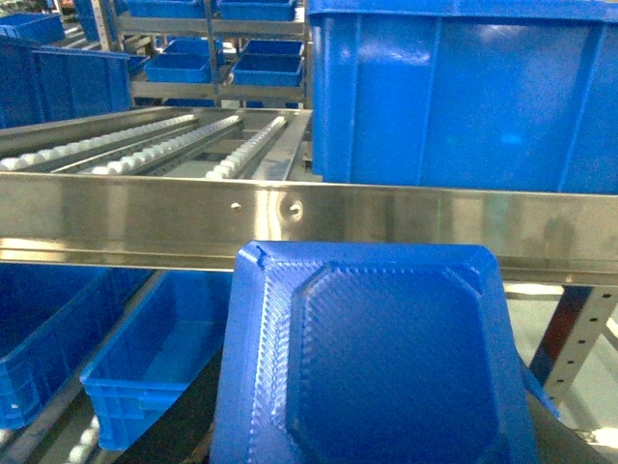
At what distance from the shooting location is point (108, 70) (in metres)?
1.05

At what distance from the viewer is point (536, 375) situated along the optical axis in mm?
749

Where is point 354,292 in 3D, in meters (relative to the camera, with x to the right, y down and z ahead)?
(0.006, 0.009, 0.069)

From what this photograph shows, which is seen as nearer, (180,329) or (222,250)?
(222,250)

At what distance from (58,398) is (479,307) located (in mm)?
986

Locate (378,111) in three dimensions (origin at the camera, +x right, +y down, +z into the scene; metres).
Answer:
(0.052, -0.114, 0.342)

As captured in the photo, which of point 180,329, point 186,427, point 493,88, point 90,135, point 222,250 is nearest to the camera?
point 186,427

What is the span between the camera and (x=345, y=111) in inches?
13.49

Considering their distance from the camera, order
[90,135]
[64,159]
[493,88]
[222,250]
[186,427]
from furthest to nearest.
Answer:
[90,135]
[64,159]
[222,250]
[493,88]
[186,427]

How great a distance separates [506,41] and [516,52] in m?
0.01

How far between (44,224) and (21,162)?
0.24 m

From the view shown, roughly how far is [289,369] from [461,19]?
1.097 feet

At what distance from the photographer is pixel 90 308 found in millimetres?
912

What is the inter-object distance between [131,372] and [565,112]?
854mm

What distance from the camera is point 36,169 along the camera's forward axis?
573mm

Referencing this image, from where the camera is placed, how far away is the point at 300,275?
7.1 centimetres

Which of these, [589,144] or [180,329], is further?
[180,329]

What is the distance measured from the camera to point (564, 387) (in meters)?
0.73

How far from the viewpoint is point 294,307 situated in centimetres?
7.0

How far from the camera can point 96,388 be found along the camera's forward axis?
662mm

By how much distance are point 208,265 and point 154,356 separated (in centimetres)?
64.0

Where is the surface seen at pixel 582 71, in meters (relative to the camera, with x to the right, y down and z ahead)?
(0.220, -0.143, 0.323)

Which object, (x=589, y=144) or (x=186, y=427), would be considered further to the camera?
(x=589, y=144)
